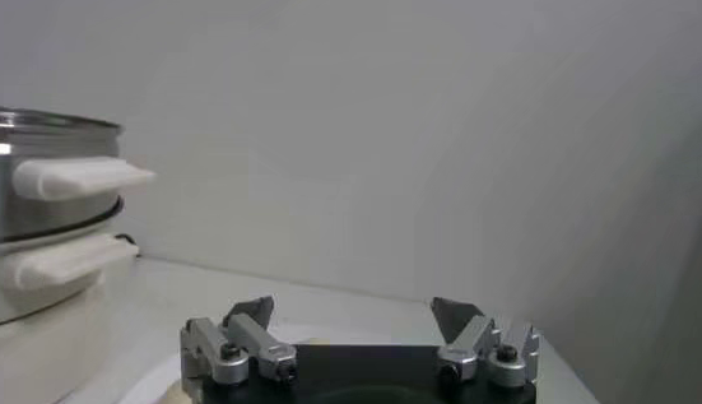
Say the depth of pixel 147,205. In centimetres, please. 65.2 centimetres
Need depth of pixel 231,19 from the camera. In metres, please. 0.593 metres
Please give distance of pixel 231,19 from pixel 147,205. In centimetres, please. 31.4 centimetres
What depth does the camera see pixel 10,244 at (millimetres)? 246 millimetres
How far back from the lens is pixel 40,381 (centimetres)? 29.0 centimetres
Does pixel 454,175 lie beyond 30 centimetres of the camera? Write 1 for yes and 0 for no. 1
